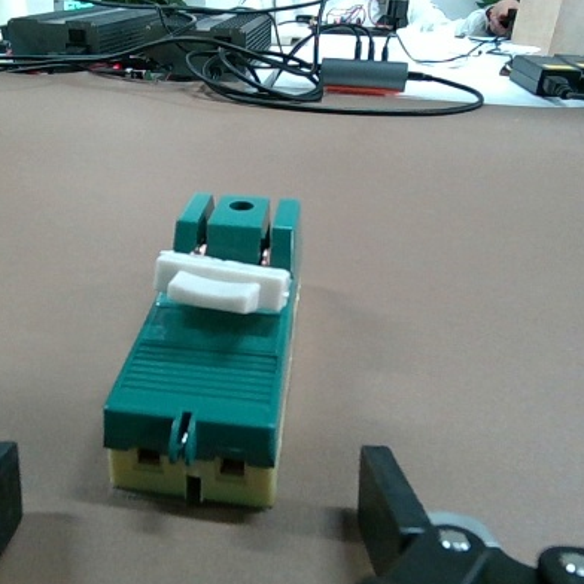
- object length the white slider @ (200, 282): 4 cm
